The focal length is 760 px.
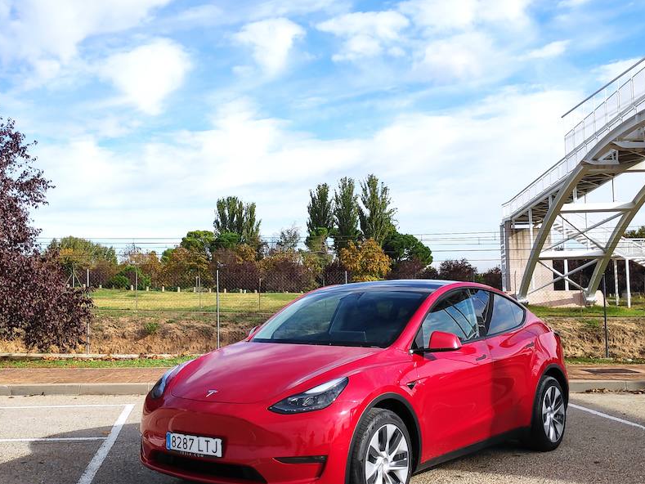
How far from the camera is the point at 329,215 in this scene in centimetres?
7463

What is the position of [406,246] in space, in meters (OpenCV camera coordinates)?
(5.14, 0.29, 46.64)

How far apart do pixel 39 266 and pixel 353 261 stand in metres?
23.0

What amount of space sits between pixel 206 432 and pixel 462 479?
86.4 inches

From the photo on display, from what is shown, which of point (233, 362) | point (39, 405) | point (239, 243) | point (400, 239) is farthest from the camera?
point (239, 243)

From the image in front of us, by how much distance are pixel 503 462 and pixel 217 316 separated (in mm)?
10871

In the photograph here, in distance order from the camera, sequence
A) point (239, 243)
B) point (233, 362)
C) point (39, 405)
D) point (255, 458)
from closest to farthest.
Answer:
point (255, 458), point (233, 362), point (39, 405), point (239, 243)

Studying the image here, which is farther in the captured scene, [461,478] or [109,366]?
[109,366]

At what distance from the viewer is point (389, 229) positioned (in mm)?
68897

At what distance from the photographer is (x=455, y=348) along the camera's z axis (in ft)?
17.3

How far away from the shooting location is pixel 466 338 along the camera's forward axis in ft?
19.4

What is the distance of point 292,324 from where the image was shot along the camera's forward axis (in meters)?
5.98

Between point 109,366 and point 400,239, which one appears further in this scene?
point 400,239

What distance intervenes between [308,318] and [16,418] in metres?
4.42

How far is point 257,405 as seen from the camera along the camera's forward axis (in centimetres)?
447

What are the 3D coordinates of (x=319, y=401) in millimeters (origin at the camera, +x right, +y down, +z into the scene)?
(-22, 948, 4488)

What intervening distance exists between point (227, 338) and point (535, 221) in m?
26.5

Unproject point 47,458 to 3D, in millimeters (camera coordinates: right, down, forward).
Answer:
(-2320, 1820, 6287)

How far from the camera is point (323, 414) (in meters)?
4.43

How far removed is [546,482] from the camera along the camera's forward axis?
5.56 meters

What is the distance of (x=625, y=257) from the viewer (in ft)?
139

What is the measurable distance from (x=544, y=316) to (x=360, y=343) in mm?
26387

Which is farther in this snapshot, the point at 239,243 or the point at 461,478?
the point at 239,243
